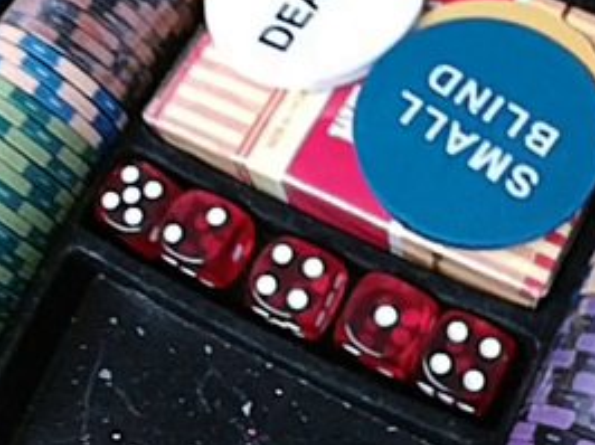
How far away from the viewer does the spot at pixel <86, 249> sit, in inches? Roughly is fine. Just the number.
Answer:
6
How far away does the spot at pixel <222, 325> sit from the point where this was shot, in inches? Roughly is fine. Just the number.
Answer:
6
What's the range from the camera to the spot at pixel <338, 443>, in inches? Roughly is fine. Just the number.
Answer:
6
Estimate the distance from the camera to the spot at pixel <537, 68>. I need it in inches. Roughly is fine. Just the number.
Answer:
6
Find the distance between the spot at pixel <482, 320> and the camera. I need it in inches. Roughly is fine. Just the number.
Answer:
5
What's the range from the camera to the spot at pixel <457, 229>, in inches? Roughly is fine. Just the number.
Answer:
5
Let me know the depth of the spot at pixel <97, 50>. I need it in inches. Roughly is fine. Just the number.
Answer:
6
